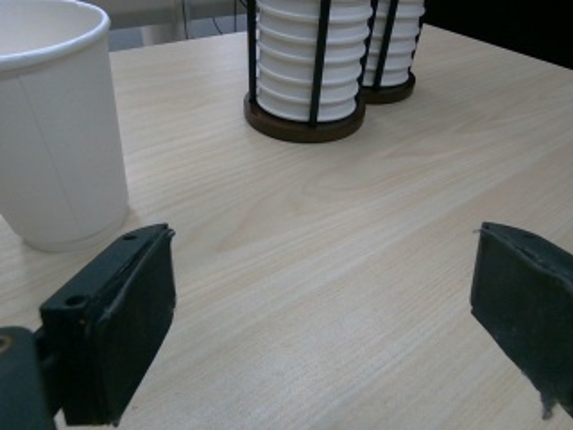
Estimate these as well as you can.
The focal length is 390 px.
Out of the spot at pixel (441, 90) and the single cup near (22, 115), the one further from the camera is the spot at pixel (441, 90).
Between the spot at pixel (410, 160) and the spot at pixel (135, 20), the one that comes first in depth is the spot at pixel (410, 160).
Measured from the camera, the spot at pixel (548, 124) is 36.0 cm away.
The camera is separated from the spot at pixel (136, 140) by 30.2 cm.
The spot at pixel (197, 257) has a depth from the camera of 21.3 cm.
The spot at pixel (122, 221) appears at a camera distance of 23.1 cm.
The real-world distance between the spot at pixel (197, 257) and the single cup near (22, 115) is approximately 10.2 cm.
